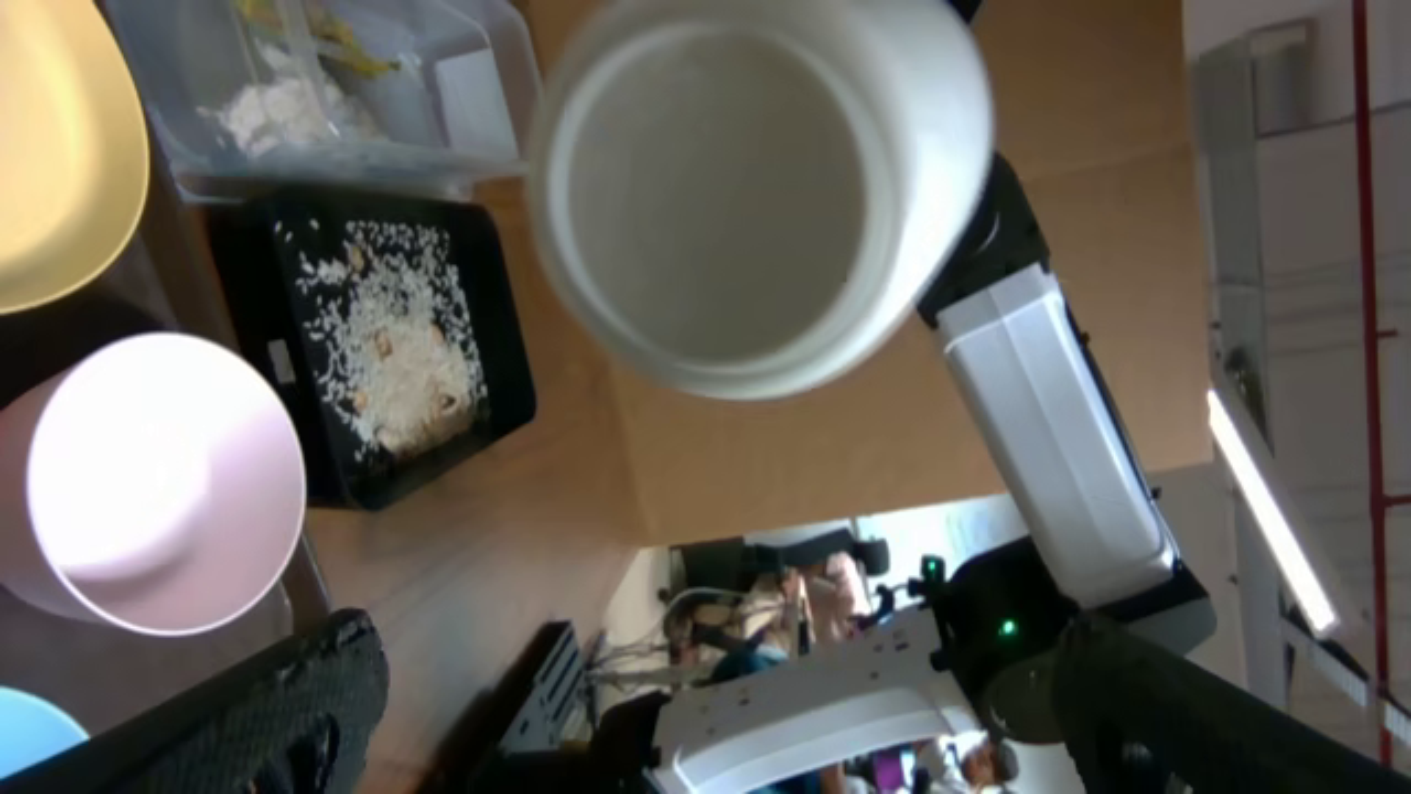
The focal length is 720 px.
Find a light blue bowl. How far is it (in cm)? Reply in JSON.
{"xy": [40, 731], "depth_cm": 22.6}
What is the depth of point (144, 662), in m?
0.30
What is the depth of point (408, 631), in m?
0.48
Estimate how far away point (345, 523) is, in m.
0.44
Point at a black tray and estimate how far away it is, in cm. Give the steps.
Position in the image: (311, 212)
Endpoints: (340, 190), (419, 484)
Size in the image = √((419 - 340)² + (484 - 190)²) = 304 px
Real size ≈ 20.7 cm
Distance = focal length · real size / size in the image = 720 · 20.7 / 304 = 49.0 cm
